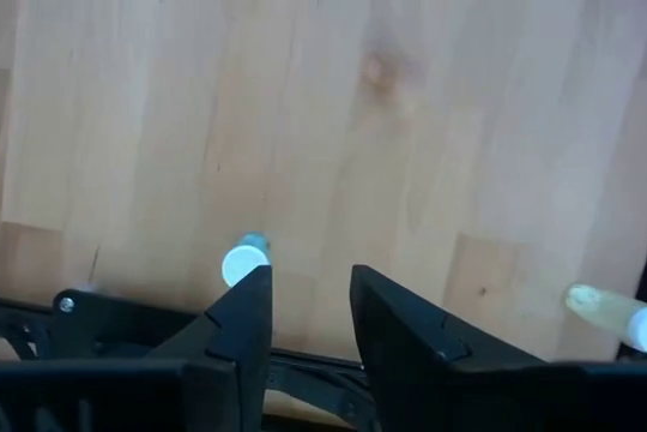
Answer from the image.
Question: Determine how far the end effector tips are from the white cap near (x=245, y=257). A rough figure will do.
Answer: ~0.12 m

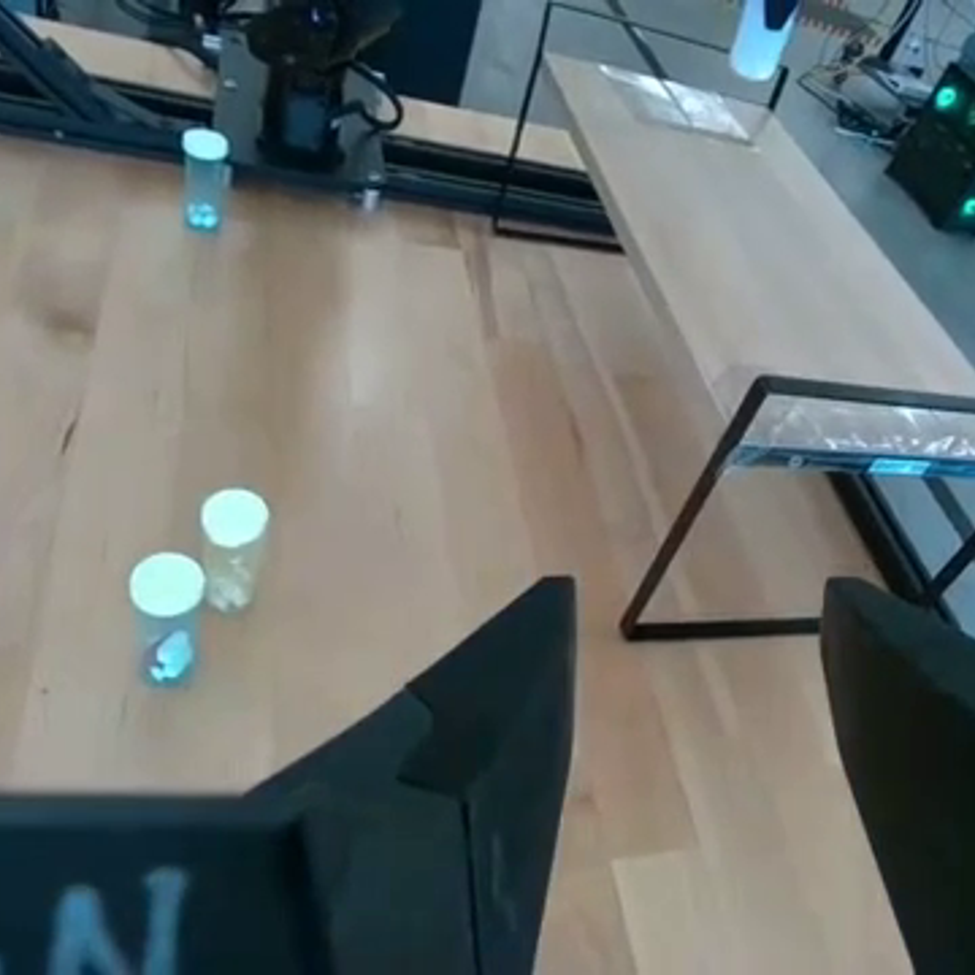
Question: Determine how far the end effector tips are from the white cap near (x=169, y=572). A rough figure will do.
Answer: ~0.30 m

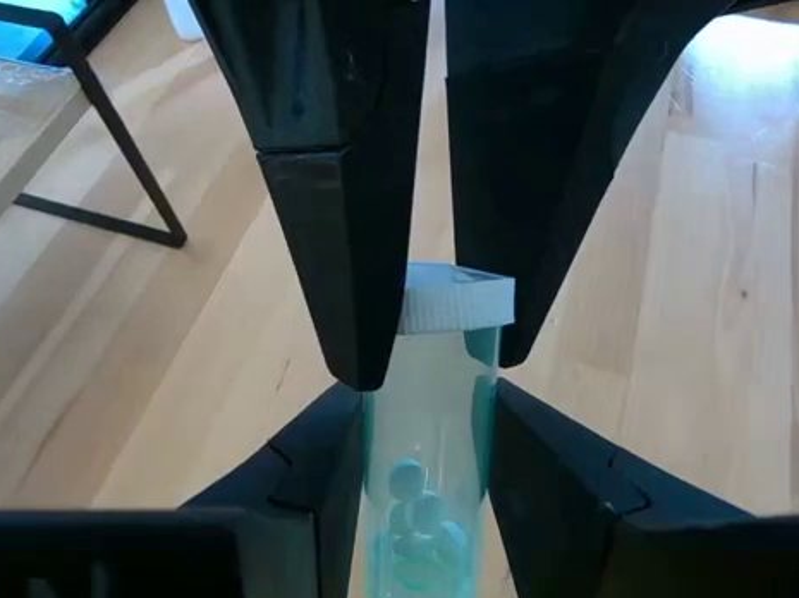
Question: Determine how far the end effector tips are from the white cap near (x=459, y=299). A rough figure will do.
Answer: ~0.03 m

